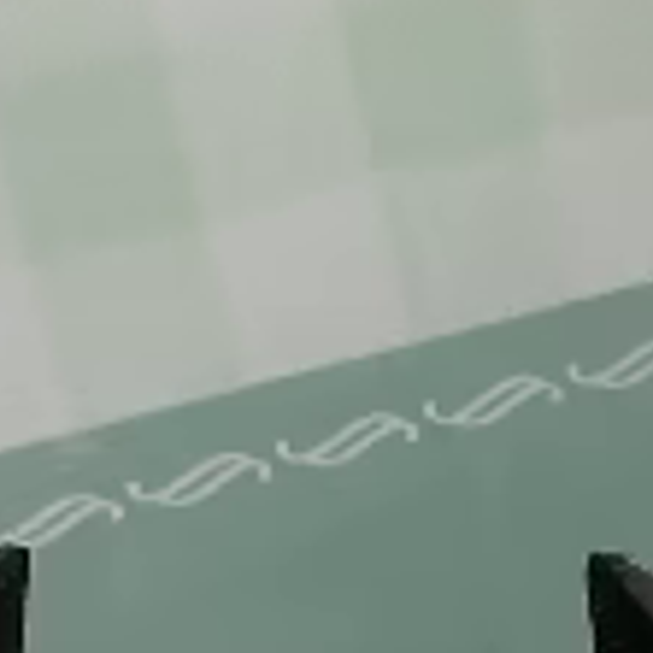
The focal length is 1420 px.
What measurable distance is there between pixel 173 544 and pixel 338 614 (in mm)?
42

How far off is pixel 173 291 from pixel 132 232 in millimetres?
16

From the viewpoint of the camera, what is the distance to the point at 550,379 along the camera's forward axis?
0.328 metres

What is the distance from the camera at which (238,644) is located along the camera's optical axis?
1.065ft

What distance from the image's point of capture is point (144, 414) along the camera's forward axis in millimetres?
314

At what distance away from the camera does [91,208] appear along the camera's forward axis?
307 mm

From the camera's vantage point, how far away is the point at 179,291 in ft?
1.024

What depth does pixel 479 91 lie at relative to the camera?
31.6 centimetres

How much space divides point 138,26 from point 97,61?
1.2 cm

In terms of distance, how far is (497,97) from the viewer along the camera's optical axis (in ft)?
1.041

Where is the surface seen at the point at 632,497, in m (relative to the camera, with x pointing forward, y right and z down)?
(0.335, 0.073, 0.041)

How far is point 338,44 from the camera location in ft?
1.018

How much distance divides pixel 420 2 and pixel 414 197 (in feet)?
0.138

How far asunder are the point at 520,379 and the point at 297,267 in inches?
2.31

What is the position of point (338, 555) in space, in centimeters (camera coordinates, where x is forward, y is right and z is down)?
(32.6, 0.3, 5.3)

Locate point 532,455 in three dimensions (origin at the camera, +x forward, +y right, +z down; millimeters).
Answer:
(330, 48, 30)

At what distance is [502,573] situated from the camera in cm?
33.2

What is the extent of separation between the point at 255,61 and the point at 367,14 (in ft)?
0.087
